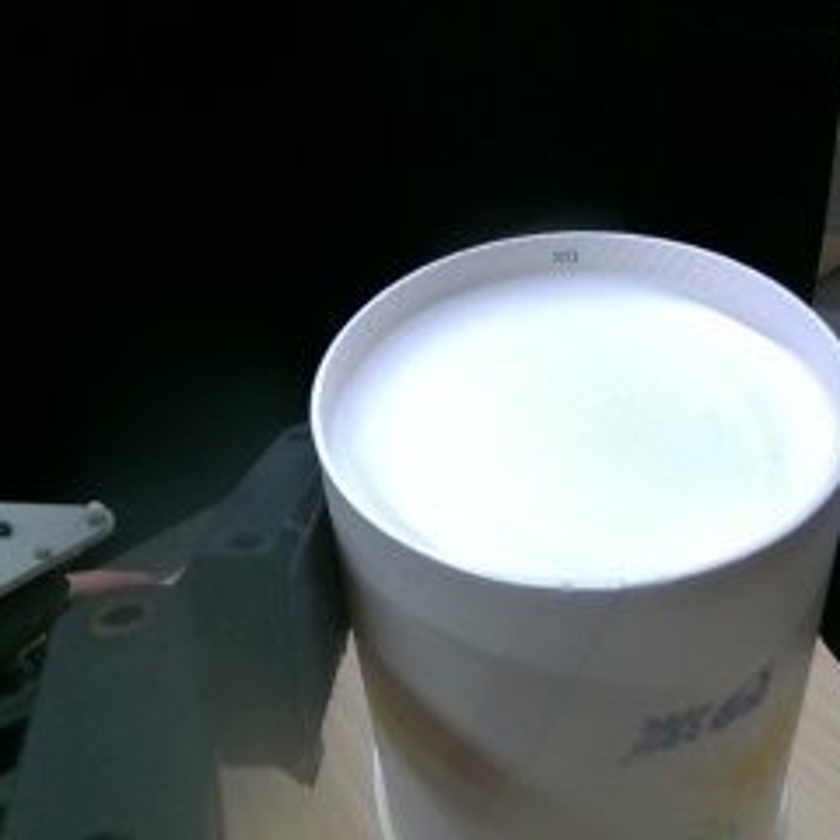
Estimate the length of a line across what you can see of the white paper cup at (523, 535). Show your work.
Actual span ≈ 4.7 cm
Edges: (337, 535), (834, 535)
Span in the image = 834 - 337 = 497 px
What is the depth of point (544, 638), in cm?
6.5
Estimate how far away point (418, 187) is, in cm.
88.1
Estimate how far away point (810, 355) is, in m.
0.082
